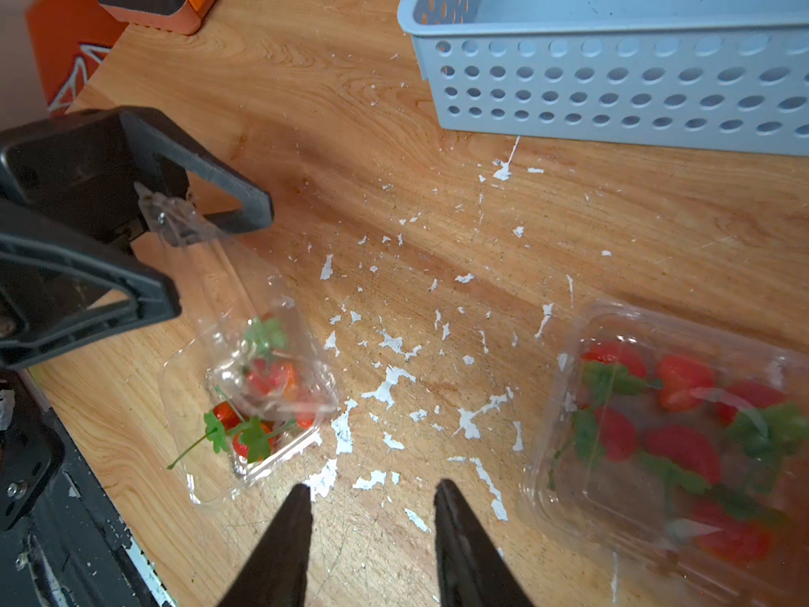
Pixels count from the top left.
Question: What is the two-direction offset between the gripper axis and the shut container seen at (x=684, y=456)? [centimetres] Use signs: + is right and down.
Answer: (15.0, 5.0)

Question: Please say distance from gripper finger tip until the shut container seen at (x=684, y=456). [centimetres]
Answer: 16.9

